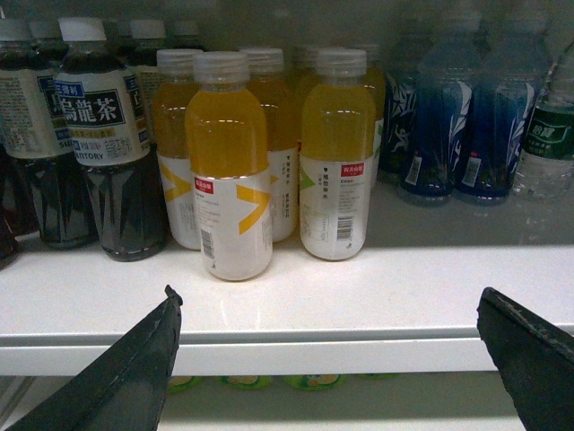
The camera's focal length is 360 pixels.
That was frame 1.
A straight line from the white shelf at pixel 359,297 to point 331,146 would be 13.0 cm long.
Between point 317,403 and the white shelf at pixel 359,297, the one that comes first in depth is the white shelf at pixel 359,297.
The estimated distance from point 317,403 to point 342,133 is 37.8 cm.
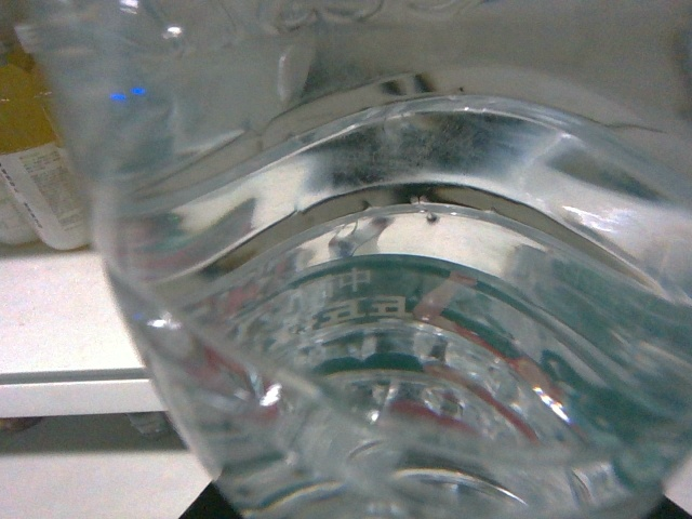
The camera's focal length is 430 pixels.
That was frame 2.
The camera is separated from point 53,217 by 37.8 cm.
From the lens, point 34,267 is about 40.9 cm away.
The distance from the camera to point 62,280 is 38.7 cm.
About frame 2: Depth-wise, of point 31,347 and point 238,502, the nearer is point 238,502.
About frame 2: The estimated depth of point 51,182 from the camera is 36.5 cm.
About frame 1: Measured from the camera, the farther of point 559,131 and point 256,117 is point 559,131.
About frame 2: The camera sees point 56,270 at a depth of 39.9 cm.
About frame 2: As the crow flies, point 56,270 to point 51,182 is 8.5 cm.
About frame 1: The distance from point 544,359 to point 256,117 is 23.7 cm.
